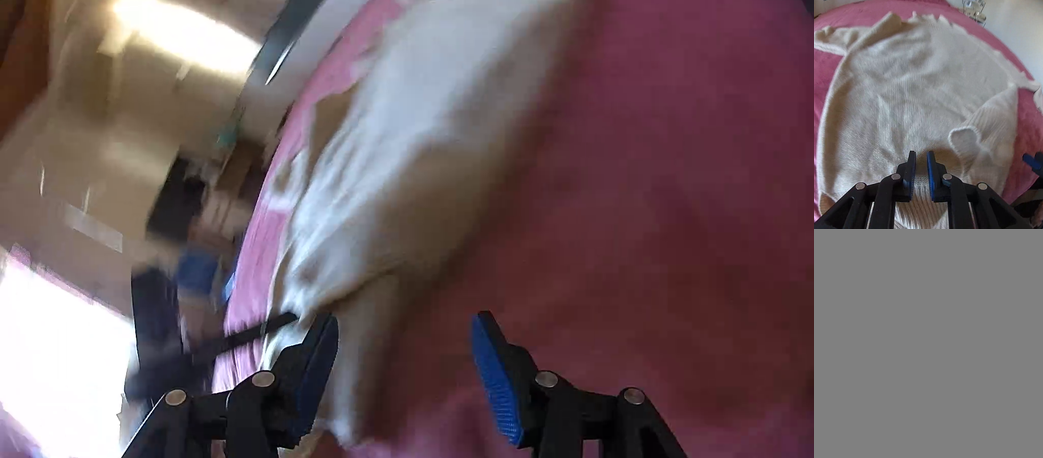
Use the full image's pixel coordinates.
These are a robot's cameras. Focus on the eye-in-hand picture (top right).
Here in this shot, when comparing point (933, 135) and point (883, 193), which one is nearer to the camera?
point (883, 193)

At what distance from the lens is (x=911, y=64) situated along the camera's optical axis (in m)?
0.167

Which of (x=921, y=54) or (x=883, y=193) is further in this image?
(x=921, y=54)

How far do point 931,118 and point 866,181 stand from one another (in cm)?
10.8

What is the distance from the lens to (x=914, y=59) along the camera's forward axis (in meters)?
0.172

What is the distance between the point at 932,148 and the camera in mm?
130

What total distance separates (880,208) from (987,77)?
24.8cm

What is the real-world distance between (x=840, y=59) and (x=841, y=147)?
0.546 ft

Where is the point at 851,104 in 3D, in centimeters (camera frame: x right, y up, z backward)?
(-10.0, 1.5, -12.8)

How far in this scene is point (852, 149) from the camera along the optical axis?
10.8 cm

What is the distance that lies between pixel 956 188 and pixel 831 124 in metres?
0.157

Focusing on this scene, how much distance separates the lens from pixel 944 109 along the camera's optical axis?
0.153m

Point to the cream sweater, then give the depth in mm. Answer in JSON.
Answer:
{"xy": [905, 86], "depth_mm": 151}

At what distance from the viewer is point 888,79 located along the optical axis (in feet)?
0.494

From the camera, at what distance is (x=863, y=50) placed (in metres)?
0.168

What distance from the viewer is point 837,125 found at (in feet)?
0.378

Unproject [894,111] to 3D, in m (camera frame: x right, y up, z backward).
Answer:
(-0.041, 0.004, -0.137)

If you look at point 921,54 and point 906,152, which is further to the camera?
point 921,54
